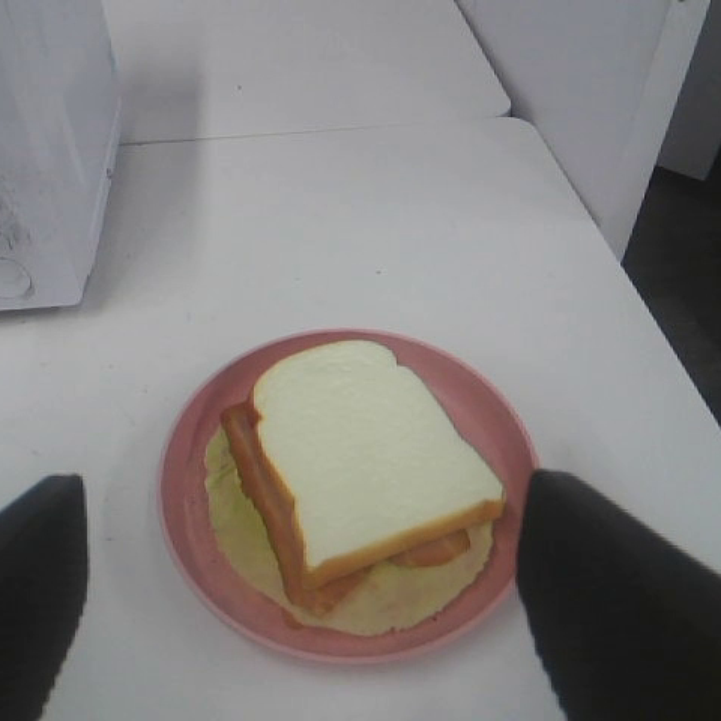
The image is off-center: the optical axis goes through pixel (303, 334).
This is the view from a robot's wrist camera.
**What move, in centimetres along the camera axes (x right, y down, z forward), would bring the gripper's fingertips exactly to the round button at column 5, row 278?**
[-20.2, -6.7, 39.0]

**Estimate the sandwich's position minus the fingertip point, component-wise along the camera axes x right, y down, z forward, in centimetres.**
[2.0, 3.7, 26.4]

